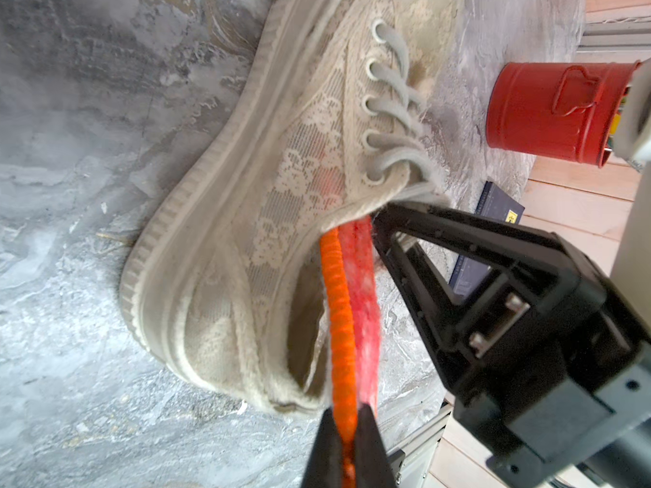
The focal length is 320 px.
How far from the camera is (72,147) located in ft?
0.400

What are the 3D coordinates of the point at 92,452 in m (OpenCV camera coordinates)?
(-0.110, 0.092, 0.164)

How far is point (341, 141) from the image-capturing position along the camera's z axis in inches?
4.76

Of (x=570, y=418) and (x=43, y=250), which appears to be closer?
(x=570, y=418)

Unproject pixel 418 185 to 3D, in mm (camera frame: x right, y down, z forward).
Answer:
(39, -23, 134)

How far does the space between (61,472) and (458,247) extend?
0.199m

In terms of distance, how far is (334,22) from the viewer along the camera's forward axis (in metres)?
0.124

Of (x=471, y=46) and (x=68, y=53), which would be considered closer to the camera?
(x=68, y=53)

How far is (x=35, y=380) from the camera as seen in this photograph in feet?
0.453

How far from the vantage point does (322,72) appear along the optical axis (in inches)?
4.81

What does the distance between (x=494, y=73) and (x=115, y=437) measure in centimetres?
41.4

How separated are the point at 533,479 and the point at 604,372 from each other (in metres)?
0.042

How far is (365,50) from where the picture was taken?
0.427 feet

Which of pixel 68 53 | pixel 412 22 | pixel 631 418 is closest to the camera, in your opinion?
pixel 631 418

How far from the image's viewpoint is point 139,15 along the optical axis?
12.2cm

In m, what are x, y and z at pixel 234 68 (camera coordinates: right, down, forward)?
(-0.041, -0.076, 0.150)

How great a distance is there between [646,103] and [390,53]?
0.094 meters

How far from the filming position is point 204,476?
22.1 centimetres

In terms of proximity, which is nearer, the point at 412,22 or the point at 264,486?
the point at 412,22

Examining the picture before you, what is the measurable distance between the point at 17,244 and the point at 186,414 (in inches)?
4.77

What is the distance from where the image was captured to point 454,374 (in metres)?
0.129

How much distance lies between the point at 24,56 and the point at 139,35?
0.114 feet

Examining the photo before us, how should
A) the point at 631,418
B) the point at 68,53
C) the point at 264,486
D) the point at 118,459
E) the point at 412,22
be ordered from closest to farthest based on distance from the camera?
the point at 631,418
the point at 68,53
the point at 412,22
the point at 118,459
the point at 264,486
